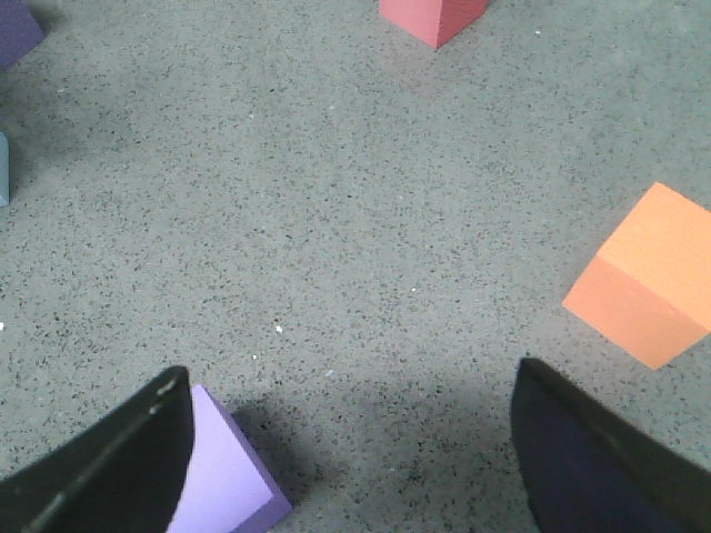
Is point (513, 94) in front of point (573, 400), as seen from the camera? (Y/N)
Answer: N
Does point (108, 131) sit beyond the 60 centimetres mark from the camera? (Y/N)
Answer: N
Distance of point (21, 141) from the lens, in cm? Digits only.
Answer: 39.6
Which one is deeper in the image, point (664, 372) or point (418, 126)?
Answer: point (418, 126)
